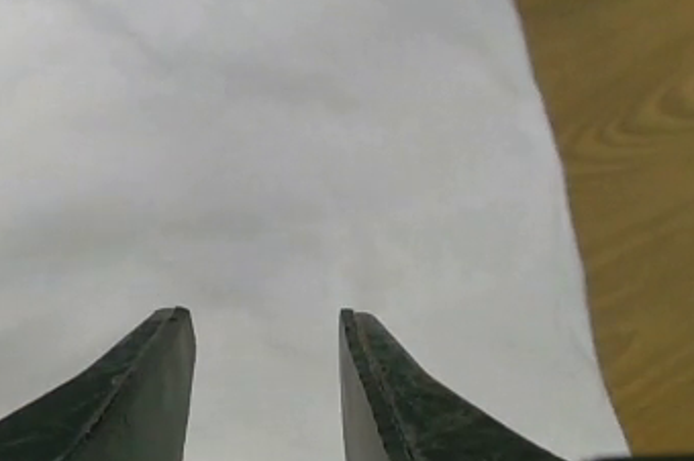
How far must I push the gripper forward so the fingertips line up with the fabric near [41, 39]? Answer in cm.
~8.8 cm.
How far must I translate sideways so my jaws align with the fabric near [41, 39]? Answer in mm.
Left 59 mm.
